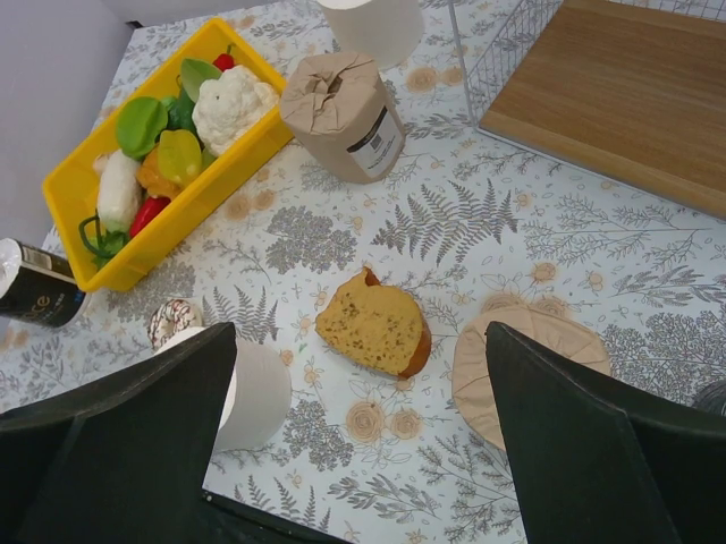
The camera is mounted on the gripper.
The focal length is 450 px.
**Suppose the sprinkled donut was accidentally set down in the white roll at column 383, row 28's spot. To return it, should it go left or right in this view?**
left

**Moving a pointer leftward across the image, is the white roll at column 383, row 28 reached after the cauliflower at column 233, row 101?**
no

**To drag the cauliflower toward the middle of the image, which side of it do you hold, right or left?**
right

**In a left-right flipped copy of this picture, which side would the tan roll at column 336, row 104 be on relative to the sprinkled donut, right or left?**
left

